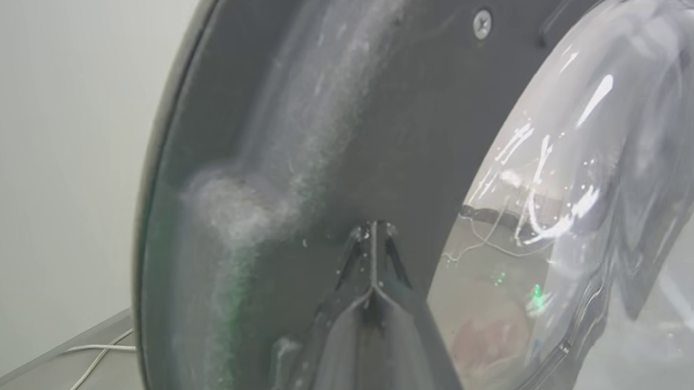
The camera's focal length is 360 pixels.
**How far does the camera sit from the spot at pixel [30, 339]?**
That's 74.9 centimeters.

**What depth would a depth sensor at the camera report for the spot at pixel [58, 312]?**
76.2 centimeters.

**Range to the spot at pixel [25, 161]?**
63.2 centimeters or so.

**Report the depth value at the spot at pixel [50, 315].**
It's roughly 75.5 centimeters from the lens.

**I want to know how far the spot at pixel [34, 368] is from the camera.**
78.2 centimeters.

